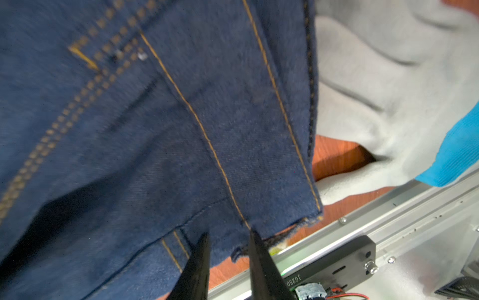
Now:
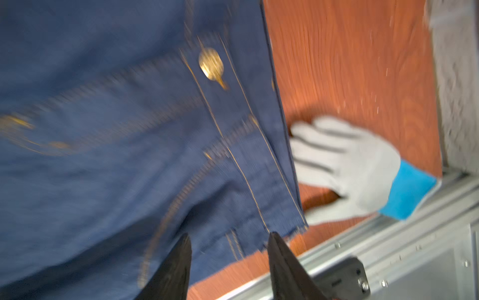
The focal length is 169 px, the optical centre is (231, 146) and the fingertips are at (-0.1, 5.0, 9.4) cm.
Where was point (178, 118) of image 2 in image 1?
out of view
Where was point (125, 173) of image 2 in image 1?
out of view
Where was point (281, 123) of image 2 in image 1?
out of view
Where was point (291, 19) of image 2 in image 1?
out of view
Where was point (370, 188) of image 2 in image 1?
[425, 142]
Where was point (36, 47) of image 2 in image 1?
out of view
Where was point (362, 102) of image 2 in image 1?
out of view
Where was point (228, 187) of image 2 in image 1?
[162, 144]
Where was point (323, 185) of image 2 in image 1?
[350, 140]
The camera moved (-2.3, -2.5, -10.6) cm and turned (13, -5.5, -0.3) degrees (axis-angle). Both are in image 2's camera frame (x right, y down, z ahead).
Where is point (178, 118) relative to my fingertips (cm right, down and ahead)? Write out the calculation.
In image 1: out of view, so can't triangulate
Depth ≈ 16.1 cm
Right of the camera ≈ -5.1 cm
Down from the camera ≈ -2.5 cm
From the fingertips = (right, down, depth) - fingertips = (-5.1, -2.5, 16.1) - (-0.1, 5.0, 9.4) = (-5.0, -7.5, 6.7) cm
Between the fingers? no
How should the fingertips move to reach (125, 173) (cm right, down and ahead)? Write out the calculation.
In image 1: out of view, so can't triangulate
Depth ≈ 16.3 cm
Right of the camera ≈ -10.3 cm
Down from the camera ≈ 2.4 cm
From the fingertips = (right, down, depth) - fingertips = (-10.3, 2.4, 16.3) - (-0.1, 5.0, 9.4) = (-10.2, -2.6, 6.9) cm
Between the fingers? no
